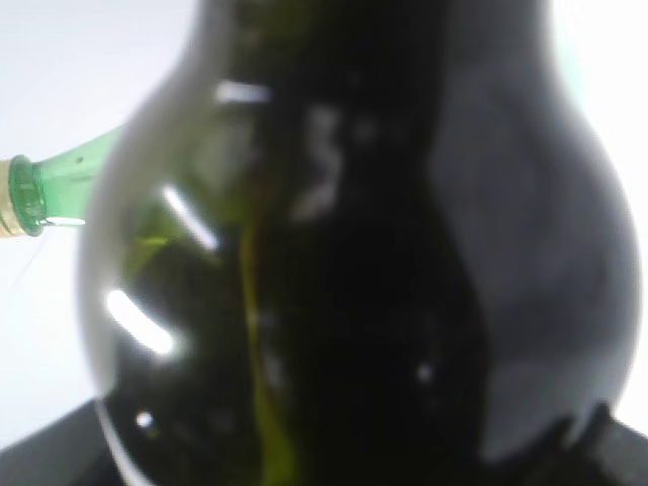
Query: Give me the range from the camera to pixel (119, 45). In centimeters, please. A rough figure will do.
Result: Around 31 cm.
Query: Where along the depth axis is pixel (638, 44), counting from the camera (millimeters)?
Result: 188 mm, roughly.
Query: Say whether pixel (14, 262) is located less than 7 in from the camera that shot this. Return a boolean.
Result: false
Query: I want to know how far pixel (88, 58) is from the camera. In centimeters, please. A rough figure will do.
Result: It's 31 cm away.
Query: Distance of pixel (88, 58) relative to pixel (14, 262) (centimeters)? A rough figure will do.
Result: It's about 14 cm.
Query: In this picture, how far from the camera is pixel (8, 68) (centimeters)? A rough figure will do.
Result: It's roughly 31 cm from the lens.
